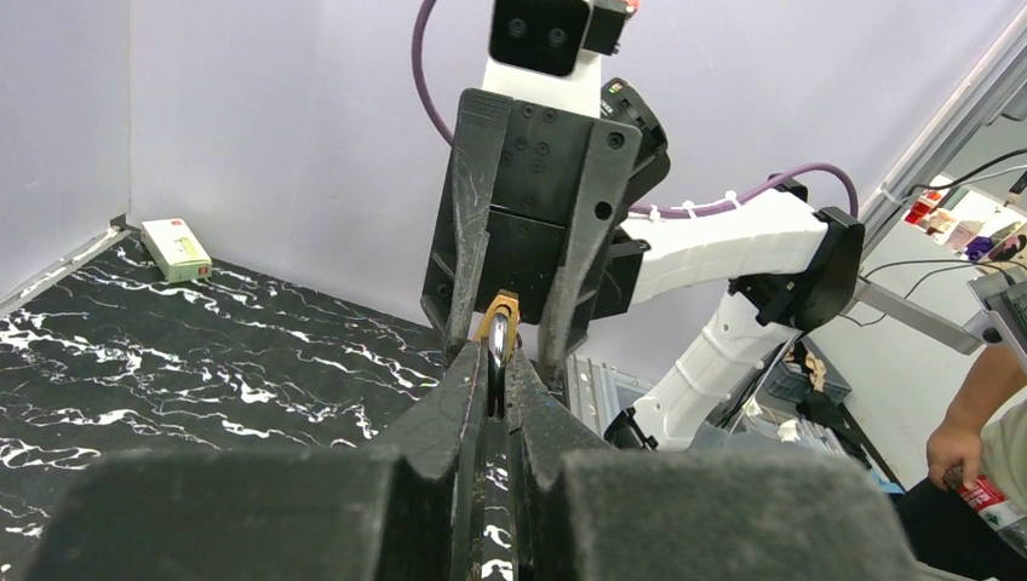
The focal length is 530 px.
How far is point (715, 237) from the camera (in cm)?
40.7
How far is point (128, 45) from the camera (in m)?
0.687
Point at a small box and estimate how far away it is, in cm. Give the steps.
Position in the image: (172, 245)
Endpoints: (156, 261), (196, 237)
Span in pixels = √((196 − 156)² + (261 − 237)²) = 47 px
True span ≈ 6.3 cm
Depth = focal length × true span / span in pixels = 530 × 6.3 / 47 = 71.0 cm
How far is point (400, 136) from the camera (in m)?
0.731
